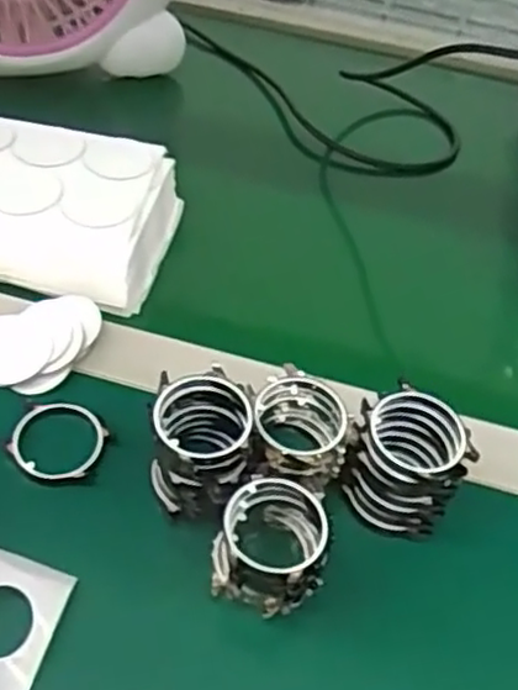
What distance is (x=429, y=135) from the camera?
0.66 meters

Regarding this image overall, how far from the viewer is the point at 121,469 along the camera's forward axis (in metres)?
0.41

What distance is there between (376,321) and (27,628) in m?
0.41

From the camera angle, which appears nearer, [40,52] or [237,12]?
[40,52]

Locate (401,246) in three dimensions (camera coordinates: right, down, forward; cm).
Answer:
(11.3, -7.9, 64.3)

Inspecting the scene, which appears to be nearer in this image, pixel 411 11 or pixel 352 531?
pixel 352 531

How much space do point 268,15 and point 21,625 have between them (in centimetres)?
60.0

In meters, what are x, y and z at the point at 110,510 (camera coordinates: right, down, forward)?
(-0.073, 0.080, 0.397)

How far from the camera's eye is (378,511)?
40.4cm

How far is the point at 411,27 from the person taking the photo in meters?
0.77

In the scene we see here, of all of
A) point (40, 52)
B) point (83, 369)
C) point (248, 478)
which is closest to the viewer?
point (248, 478)

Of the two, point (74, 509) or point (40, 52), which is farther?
point (40, 52)

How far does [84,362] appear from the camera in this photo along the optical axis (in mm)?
454

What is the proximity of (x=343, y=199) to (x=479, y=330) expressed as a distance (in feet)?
0.50

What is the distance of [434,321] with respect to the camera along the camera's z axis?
2.196 feet

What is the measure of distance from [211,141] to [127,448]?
32.5cm

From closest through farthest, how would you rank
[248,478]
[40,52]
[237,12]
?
[248,478]
[40,52]
[237,12]

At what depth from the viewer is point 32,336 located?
44.8 centimetres

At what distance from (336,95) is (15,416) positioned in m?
0.42

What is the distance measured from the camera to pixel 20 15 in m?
0.64

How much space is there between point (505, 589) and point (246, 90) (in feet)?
1.46

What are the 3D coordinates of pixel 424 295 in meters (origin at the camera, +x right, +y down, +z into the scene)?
(0.134, -0.041, 0.659)

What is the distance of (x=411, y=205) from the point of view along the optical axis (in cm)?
63.4
